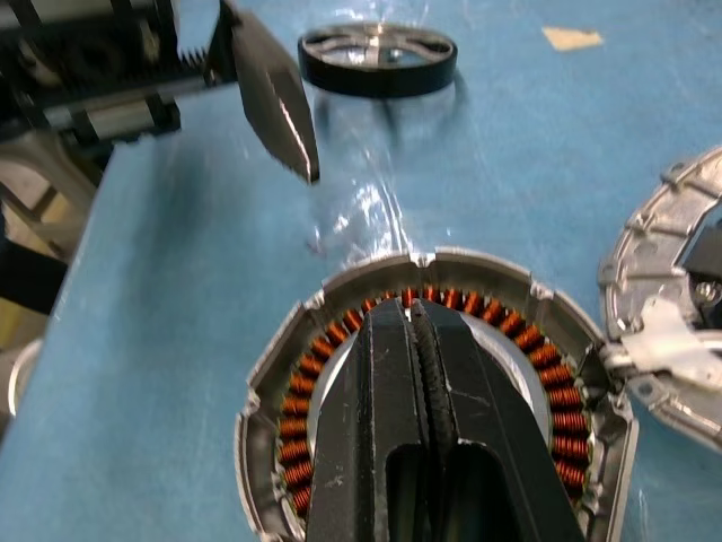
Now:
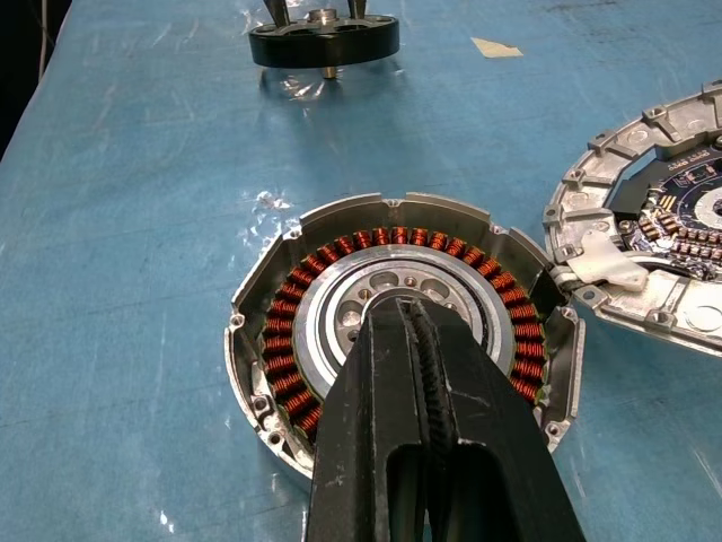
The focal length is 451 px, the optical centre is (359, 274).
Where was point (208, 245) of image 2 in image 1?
[253, 296]
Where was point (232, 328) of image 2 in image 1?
[247, 411]
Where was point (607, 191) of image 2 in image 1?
[682, 243]
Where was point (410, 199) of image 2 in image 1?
[441, 257]
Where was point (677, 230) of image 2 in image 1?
out of view
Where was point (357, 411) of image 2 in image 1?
on the gripper
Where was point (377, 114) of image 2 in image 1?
[429, 136]
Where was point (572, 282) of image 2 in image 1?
[625, 369]
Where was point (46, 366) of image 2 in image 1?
[111, 421]
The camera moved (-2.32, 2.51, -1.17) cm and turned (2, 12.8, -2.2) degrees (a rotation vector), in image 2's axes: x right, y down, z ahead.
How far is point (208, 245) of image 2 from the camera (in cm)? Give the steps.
Same point in image 1: (253, 296)
Lens distortion: small
With the camera's turn undone = (253, 296) rotated by (-2, -12.8, 2.2) degrees = (137, 308)
Parallax in x = 137 − 208 = -71 px
Pixels from centre = 137 − 359 = -222 px
Depth = (focal length × move right − pixels from centre × move ahead) / parallax = (451 × (-2.32) − (-222) × (-1.17)) / (-71) = (-1046.32 − 259.74) / (-71) = -1306.06 / (-71) = 18.4 cm
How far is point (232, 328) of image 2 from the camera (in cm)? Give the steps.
Same point in image 1: (247, 411)
Lens distortion: small
With the camera's turn undone = (247, 411) rotated by (-2, -12.8, 2.2) degrees = (123, 435)
Parallax in x = 123 − 232 = -109 px
Pixels from centre = 123 − 359 = -236 px
Depth = (focal length × move right − pixels from centre × move ahead) / parallax = (451 × (-2.32) − (-236) × (-1.17)) / (-109) = (-1046.32 − 276.12) / (-109) = -1322.44 / (-109) = 12.1 cm
